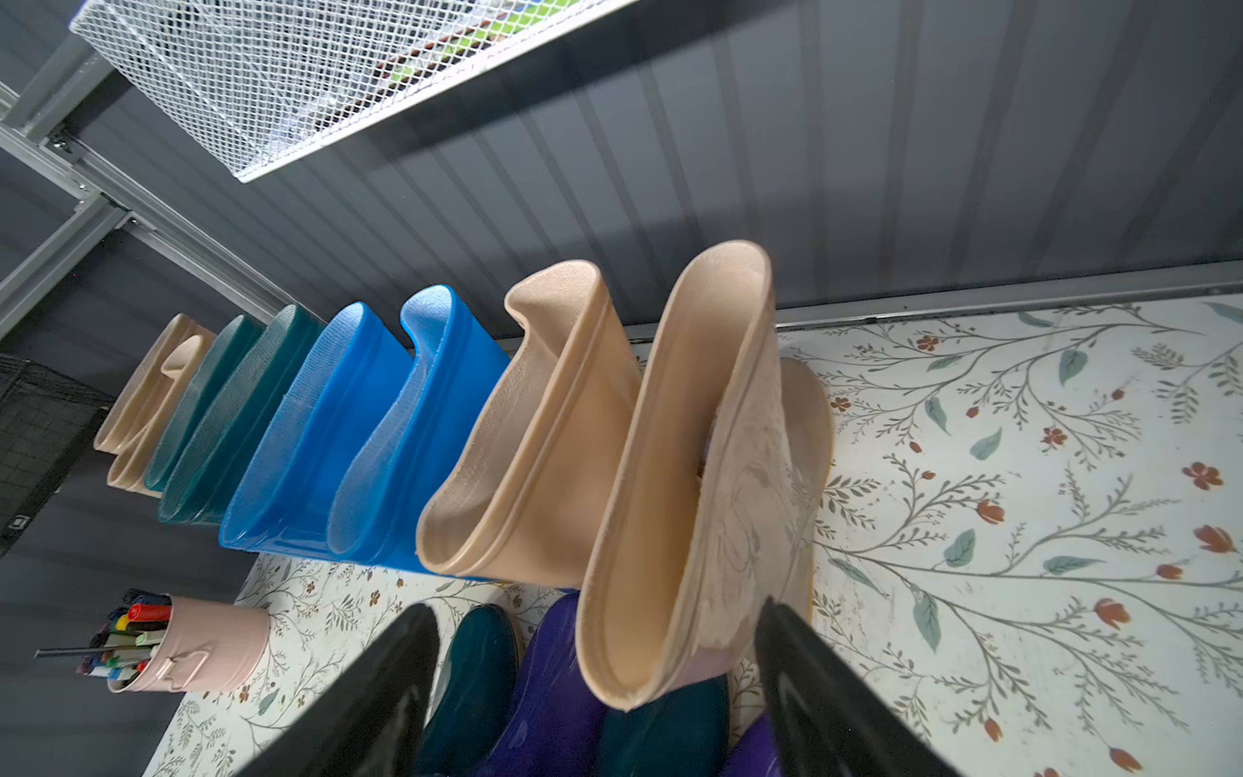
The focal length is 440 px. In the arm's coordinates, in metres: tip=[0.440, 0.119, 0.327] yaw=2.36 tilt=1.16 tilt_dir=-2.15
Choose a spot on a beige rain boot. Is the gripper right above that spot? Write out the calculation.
Beige rain boot: at (515, 511)
Going straight down, the gripper lands at: (670, 659)
Error right in the image ~ -0.066 m
Error up in the image ~ 0.055 m
Image right, in the arm's axes = (cos(yaw), sin(yaw)) = (cos(2.36), sin(2.36)) = (-0.710, 0.704)
Image up, in the arm's axes = (-sin(yaw), cos(yaw)) = (-0.704, -0.710)
Move = error right * image right + error up * image up = -0.066 * (-0.710, 0.704) + 0.055 * (-0.704, -0.710) = (0.008, -0.086) m
New position = tip + move = (0.440, 0.119) + (0.008, -0.086) = (0.448, 0.033) m
Length of the move = sqrt(0.008**2 + (-0.086)**2) = 0.086 m
Lined up (within 0.02 m)? 0.086 >= 0.02, so no
